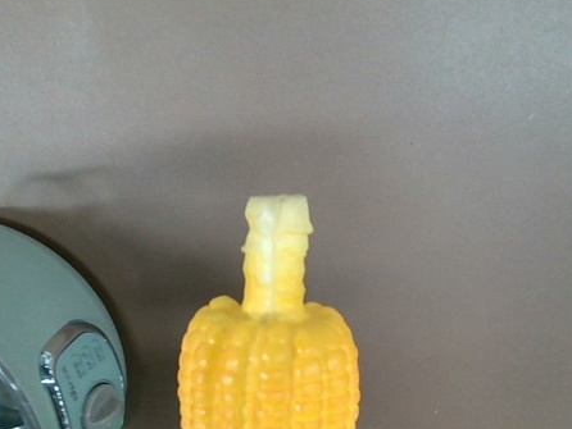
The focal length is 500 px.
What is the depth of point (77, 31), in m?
0.341
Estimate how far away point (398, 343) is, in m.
0.400
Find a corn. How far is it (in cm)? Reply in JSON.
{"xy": [267, 374], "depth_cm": 11.9}
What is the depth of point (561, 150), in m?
0.334
